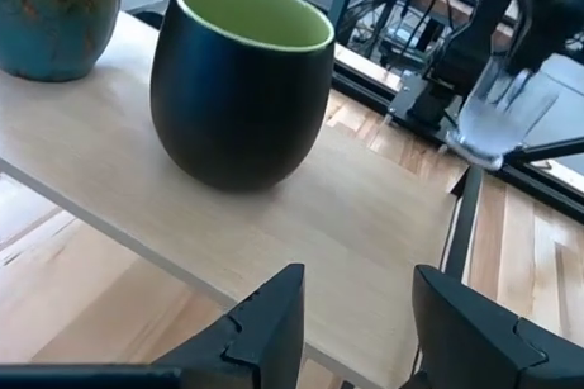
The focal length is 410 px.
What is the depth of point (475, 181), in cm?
32.6
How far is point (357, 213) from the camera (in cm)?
29.8
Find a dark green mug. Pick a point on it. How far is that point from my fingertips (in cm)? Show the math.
Where the fingertips would meet: pixel (366, 285), depth: about 11.0 cm
Dark green mug: pixel (242, 85), depth: about 20.3 cm
Ahead = object depth - fingertip depth = 20.3 - 11.0 = 9.3 cm
Right of the fingertips: about -5.3 cm
Down from the fingertips: about -8.3 cm
Distance = sqrt(ahead^2 + right^2 + down^2) = sqrt(9.3^2 + (-5.3)^2 + (-8.3)^2) = 13.5 cm
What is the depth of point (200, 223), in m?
0.24
